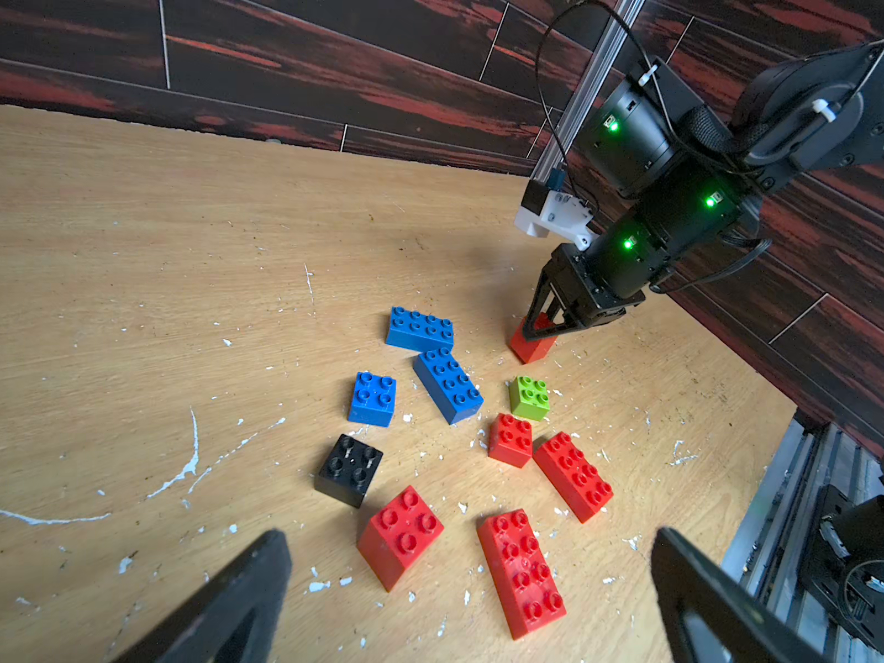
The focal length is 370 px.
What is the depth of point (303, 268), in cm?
37.5
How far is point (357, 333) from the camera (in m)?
0.34
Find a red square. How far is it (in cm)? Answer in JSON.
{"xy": [400, 533], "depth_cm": 20.4}
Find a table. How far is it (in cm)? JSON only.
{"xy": [460, 266], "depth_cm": 49.4}
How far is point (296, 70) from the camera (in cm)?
50.0
